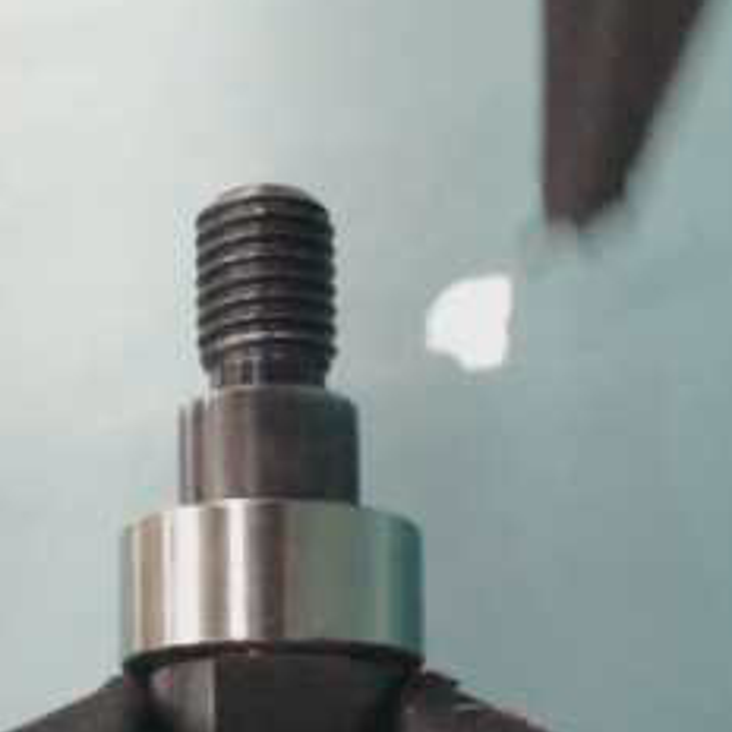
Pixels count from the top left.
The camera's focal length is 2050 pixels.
Compare the tiny pale chip with the silvery washer: which one is closer to the camera? -> the silvery washer
What's the distance from my viewpoint to the shaft, in inches? No need to be exact. -> 6 inches
